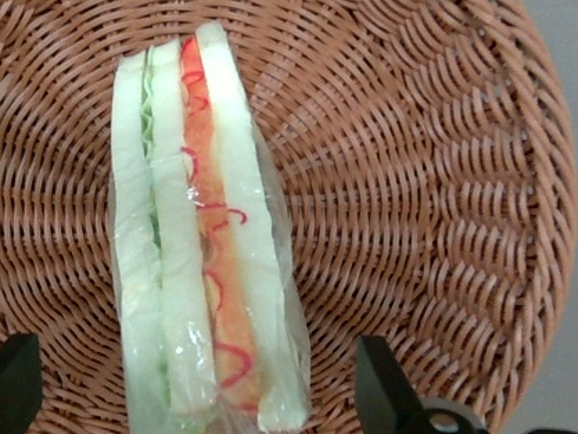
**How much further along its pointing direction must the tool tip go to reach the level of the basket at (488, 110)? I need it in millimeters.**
Around 54 mm.

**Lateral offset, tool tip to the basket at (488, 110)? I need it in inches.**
Right 4.2 in.

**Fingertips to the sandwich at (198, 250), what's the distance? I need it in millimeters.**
Around 31 mm.

